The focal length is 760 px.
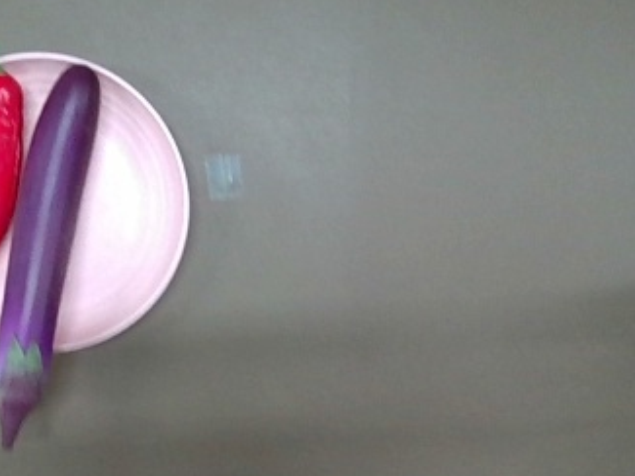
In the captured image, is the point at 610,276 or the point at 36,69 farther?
the point at 610,276

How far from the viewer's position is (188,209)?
50.4 centimetres

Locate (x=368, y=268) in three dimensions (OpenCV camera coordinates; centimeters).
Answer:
(3.5, 2.3, 55.5)

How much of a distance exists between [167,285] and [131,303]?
32 mm

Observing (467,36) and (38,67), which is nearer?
(38,67)

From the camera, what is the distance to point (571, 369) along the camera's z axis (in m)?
0.581

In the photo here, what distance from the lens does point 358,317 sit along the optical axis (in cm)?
55.5

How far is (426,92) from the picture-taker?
1.826ft

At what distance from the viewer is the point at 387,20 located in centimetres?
55.1

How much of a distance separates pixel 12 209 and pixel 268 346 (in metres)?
0.203

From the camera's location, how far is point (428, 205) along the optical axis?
56.0cm

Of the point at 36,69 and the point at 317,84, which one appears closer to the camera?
the point at 36,69

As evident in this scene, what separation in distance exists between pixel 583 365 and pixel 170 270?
31.1 cm

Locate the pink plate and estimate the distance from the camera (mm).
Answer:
[143, 213], 520 mm

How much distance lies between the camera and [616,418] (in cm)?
58.8

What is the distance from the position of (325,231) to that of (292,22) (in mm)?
145

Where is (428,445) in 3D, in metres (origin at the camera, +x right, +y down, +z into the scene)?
(0.082, 0.155, 0.567)

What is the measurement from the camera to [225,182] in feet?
1.761
